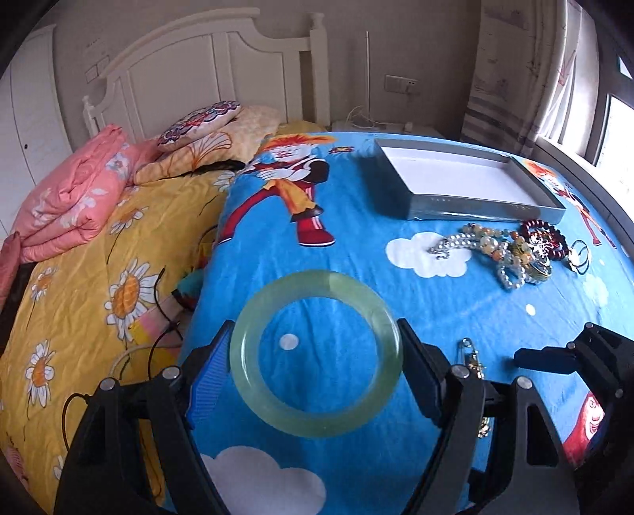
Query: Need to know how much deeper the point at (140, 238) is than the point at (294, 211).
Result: 0.238 metres
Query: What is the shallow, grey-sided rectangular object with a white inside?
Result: It is a tray or an open box lid.
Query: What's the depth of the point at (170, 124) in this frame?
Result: 0.991 metres
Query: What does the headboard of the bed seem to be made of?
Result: It seems to be made of wood painted white or cream.
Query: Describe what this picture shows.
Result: A black gripper holds a pale green ring in a bedroom, above a blue cartoon-print cloth with jewellery and a grey tray on it, beside a bed with yellow floral bedding.
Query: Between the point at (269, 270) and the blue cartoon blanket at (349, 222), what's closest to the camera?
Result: the point at (269, 270)
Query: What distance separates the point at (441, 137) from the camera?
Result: 0.887 metres
